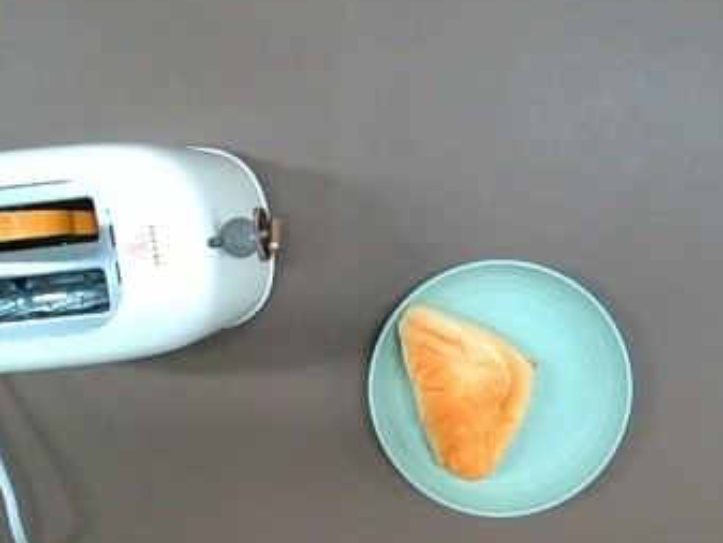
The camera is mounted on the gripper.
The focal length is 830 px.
Input: Turn this picture upside down. Is the toaster at pixel column 97, row 252 then on the left or right of the triangular pastry at pixel column 473, row 385?
Output: Right.
Input: Which way should the camera pan to push the triangular pastry at pixel column 473, row 385 further from the centre of the view, right or left?
Output: Left.
Input: Suppose someone pokes the green plate at pixel column 543, row 312 so it slides left in the picture; does it go away from the centre or toward the centre of the frame?
Output: Toward the centre.
